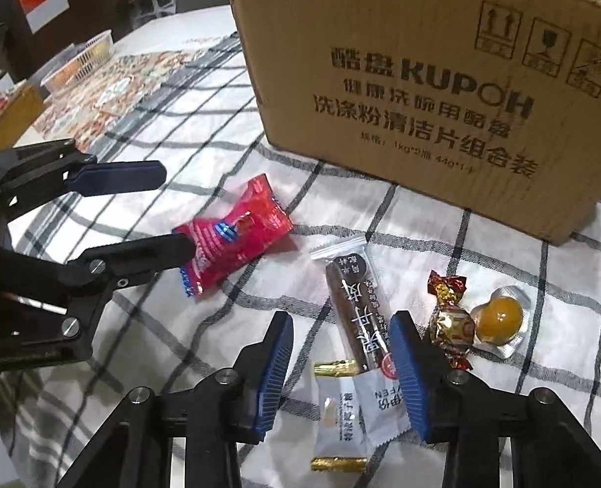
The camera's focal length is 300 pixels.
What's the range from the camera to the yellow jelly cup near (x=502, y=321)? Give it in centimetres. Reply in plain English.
The distance from the camera to the yellow jelly cup near (x=502, y=321) is 12.8 cm.
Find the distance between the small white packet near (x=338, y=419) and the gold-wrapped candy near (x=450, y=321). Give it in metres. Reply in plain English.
The 3D distance between the small white packet near (x=338, y=419) and the gold-wrapped candy near (x=450, y=321) comes to 0.072 m.
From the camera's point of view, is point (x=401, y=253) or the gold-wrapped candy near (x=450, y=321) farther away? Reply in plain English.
Checking the gold-wrapped candy near (x=450, y=321) against point (x=401, y=253), the farther from the camera turns out to be point (x=401, y=253).
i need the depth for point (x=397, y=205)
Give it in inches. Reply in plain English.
The camera sees point (x=397, y=205) at a depth of 7.5 in.
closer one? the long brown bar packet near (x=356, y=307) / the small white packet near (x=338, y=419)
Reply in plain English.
Out of the long brown bar packet near (x=356, y=307) and the small white packet near (x=338, y=419), closest to the camera is the small white packet.
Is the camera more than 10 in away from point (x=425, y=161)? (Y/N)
N
